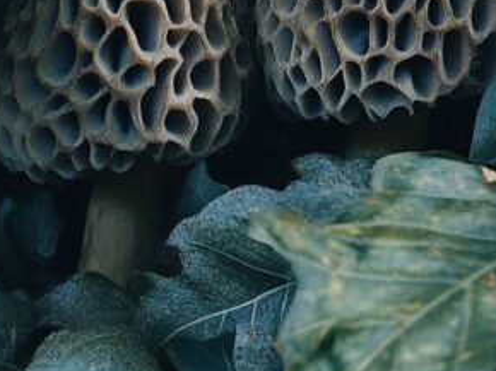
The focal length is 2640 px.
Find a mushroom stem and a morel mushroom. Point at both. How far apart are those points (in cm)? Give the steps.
Mushroom stem: at (122, 221), depth ~ 51.3 cm
Morel mushroom: at (118, 47), depth ~ 48.9 cm
Difference across the image ~ 3.4 cm
Depth difference = 51.3 - 48.9 = 2.4 cm
Total distance = sqrt(difference across the image**2 + depth difference**2) = sqrt(3.4**2 + 2.4**2) = 4.2 cm
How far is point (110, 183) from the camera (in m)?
0.510
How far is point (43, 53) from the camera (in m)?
0.489
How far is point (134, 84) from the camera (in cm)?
48.4
